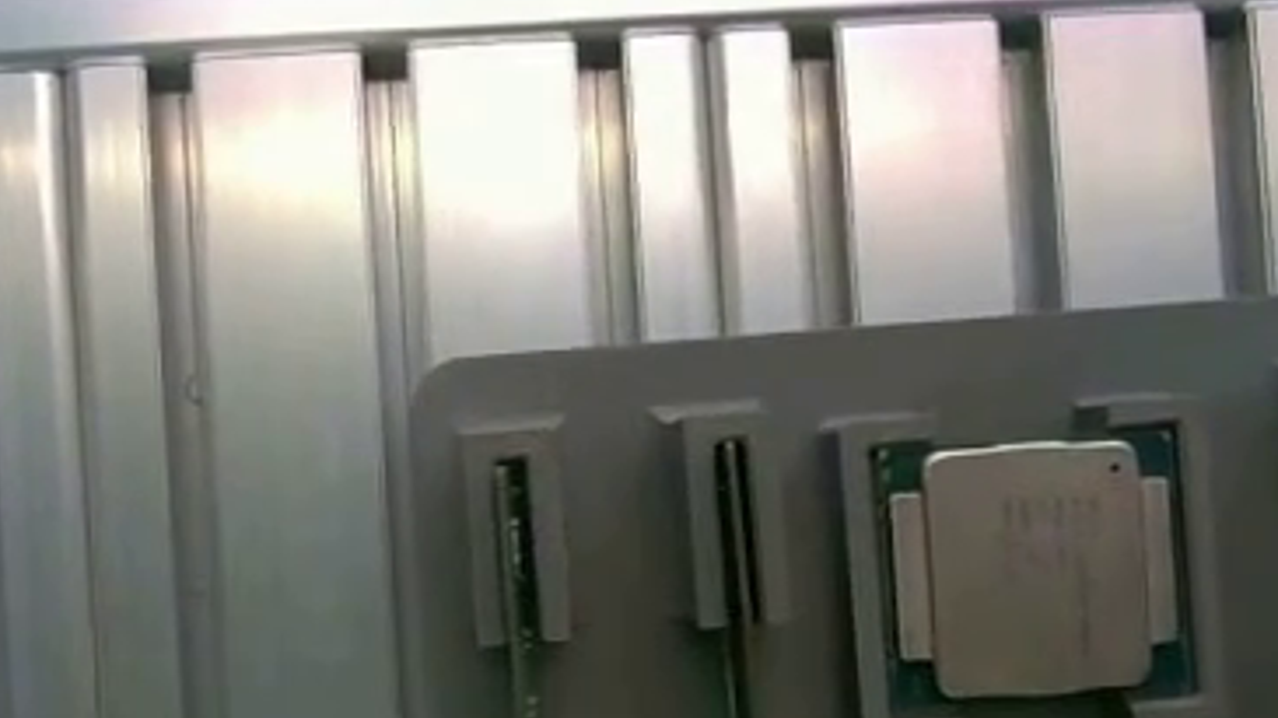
The square silver processor is approximately 1.5 inches in width.
